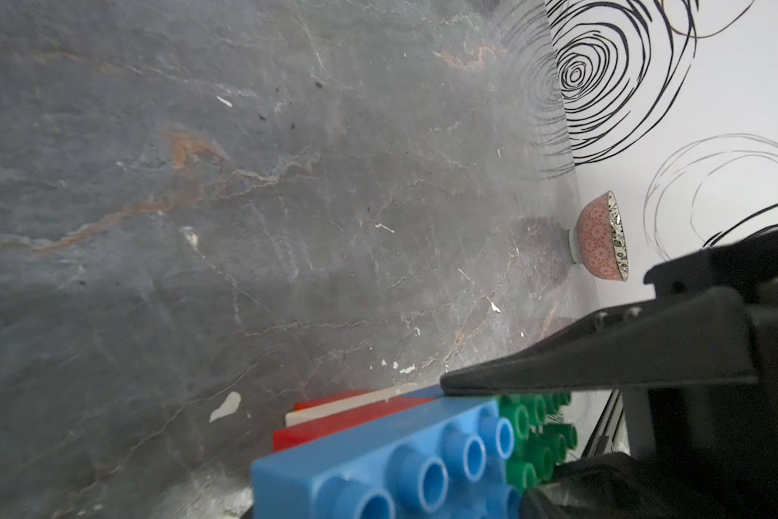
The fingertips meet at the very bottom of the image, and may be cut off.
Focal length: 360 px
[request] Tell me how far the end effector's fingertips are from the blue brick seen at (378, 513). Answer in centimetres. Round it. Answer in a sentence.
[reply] The separation between the fingertips and the blue brick seen at (378, 513) measures 4 cm.
